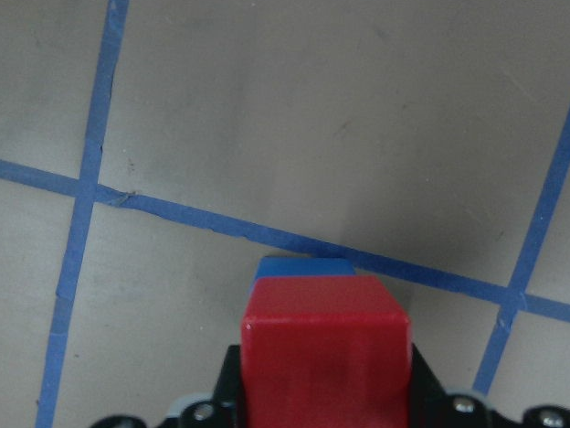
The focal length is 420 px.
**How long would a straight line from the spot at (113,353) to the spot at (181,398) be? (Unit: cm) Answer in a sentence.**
The actual distance between the spot at (113,353) and the spot at (181,398) is close to 4.6 centimeters.

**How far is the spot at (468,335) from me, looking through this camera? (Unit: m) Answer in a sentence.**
From the lens, the spot at (468,335) is about 0.234 meters away.

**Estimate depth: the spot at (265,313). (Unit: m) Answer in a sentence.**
The distance from the camera to the spot at (265,313) is 0.132 meters.

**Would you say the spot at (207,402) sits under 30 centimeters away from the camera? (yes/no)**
yes

